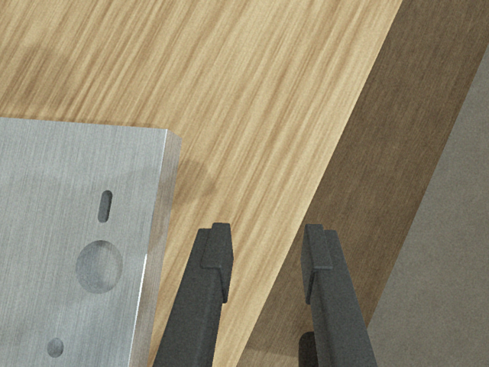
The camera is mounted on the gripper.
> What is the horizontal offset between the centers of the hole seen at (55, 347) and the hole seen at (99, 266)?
57 millimeters
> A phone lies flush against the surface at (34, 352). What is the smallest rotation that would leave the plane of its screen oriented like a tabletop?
0°
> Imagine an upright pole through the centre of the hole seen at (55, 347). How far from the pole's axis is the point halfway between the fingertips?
161 millimeters
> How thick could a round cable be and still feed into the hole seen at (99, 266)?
34 millimeters
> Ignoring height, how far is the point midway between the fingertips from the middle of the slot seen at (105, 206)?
118 millimeters
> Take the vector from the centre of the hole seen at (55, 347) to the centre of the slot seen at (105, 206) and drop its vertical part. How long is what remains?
94 millimeters
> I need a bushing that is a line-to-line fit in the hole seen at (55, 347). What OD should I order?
12 millimeters
